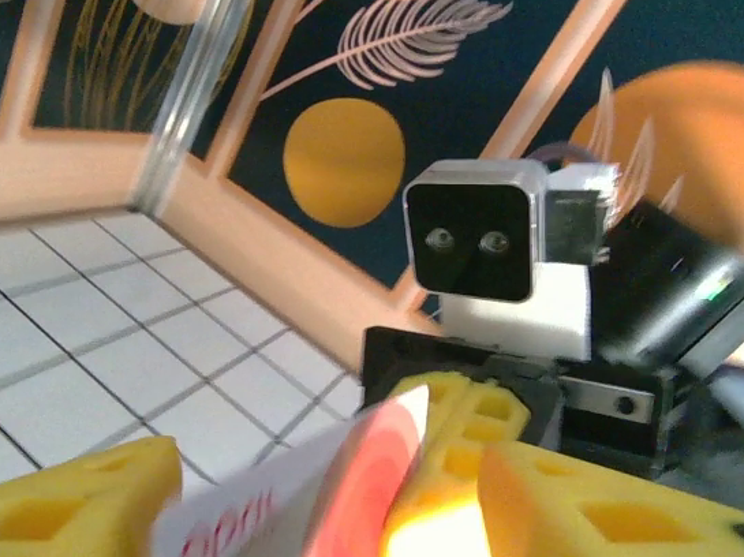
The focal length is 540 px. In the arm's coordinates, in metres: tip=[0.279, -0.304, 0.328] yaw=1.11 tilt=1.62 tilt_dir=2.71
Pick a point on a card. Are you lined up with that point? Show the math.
Card: at (298, 513)
Going straight down, the gripper lands at: (319, 479)
Offset right in the image ≈ -0.001 m
Offset up in the image ≈ -0.004 m
Image right, in the arm's axes = (cos(yaw), sin(yaw)) = (cos(1.11), sin(1.11)) = (0.445, 0.896)
Image up, in the arm's axes = (-sin(yaw), cos(yaw)) = (-0.896, 0.445)
Move = offset right * image right + offset up * image up = -0.001 * (0.445, 0.896) + (-0.004) * (-0.896, 0.445) = (0.003, -0.003) m
Target = tip + move = (0.279, -0.304) + (0.003, -0.003) = (0.282, -0.307) m
Length of the move = sqrt(0.003^2 + (-0.003)^2) = 0.004 m
Lined up (within 0.02 m)? 0.004 < 0.02, so yes
